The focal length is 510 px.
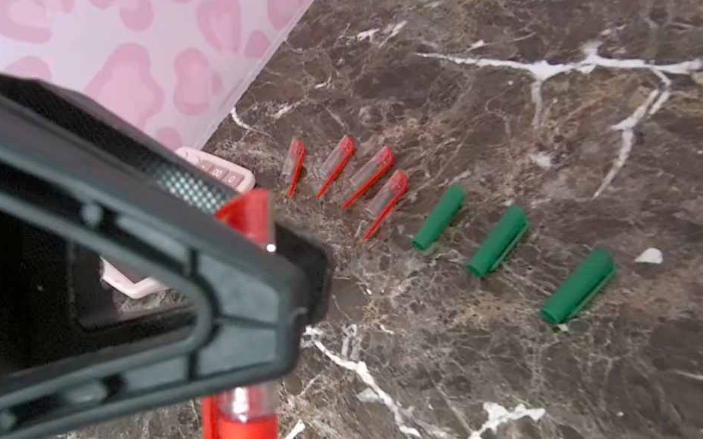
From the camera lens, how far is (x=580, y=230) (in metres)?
0.314

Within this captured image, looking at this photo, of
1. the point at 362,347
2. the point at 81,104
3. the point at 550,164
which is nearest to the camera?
the point at 81,104

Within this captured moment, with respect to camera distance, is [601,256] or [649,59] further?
[649,59]

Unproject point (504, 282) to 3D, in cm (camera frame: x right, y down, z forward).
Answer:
(8.3, 3.6, 31.1)

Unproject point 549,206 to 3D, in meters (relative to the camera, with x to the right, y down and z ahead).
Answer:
(0.109, -0.003, 0.328)

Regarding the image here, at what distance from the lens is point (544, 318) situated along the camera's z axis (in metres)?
0.289

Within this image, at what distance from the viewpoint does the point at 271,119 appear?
478mm

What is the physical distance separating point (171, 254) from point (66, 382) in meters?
0.026

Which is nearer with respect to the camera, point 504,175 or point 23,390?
point 23,390

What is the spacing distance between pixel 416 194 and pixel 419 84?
0.315ft

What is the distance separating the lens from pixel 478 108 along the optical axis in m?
0.390

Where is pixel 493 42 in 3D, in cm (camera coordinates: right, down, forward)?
(9.4, -11.3, 41.8)

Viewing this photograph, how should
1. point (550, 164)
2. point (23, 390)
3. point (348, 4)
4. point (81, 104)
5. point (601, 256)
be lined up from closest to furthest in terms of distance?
point (23, 390)
point (81, 104)
point (601, 256)
point (550, 164)
point (348, 4)

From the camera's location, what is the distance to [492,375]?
0.932 feet

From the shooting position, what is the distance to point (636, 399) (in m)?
0.256

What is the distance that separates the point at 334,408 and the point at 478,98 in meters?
0.224

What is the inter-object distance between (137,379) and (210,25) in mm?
548

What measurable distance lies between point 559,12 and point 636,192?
0.150 meters

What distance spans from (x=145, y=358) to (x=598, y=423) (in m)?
0.245

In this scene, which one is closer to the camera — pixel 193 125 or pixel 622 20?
pixel 622 20

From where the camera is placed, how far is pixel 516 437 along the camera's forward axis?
263mm

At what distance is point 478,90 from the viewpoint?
39.9cm

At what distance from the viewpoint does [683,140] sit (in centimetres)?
32.2
